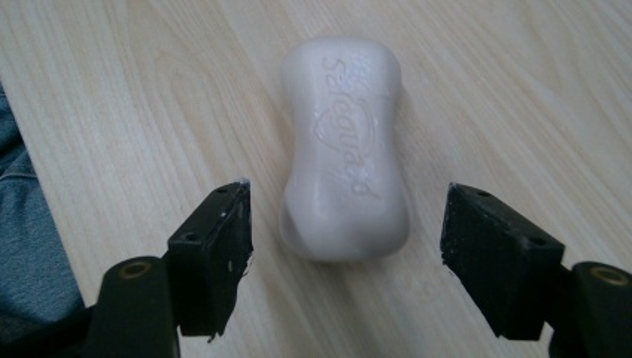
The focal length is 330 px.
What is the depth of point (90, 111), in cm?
15.0
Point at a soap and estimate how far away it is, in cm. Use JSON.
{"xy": [345, 149], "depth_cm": 12.0}
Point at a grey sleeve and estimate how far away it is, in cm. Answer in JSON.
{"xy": [30, 246], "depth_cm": 21.1}
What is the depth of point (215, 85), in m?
0.156
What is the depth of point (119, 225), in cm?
13.9
